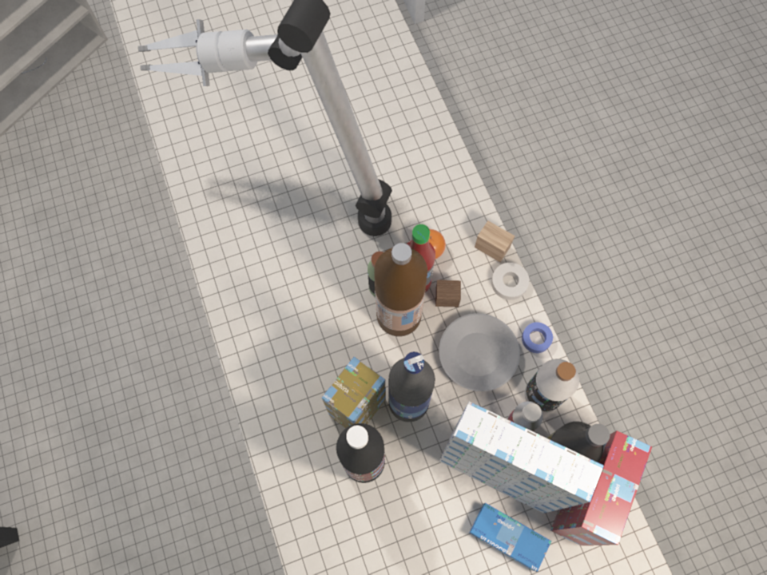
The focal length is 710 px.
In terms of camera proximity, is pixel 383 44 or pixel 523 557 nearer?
pixel 523 557

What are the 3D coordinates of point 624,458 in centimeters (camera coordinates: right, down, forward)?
(36.5, 26.0, 107.6)

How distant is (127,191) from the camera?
2.198 meters

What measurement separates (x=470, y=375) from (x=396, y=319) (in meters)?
0.192

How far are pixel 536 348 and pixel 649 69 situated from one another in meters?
1.433

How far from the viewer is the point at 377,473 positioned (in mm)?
1217

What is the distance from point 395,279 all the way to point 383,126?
525mm

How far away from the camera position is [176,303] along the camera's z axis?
6.785 ft

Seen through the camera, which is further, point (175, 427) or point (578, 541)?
point (175, 427)

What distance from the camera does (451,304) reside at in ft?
4.509

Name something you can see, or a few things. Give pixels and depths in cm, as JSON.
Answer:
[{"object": "bottle", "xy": [411, 387], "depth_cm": 110.8}]

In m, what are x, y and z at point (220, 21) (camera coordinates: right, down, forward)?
(-0.374, -0.611, 1.634)

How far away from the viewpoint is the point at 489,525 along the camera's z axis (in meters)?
1.215

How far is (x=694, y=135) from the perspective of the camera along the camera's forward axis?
7.392 feet

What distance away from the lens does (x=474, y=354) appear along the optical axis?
1.350m

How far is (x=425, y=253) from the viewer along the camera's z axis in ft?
4.070

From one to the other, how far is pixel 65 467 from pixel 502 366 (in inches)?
49.84

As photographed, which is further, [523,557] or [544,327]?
[544,327]
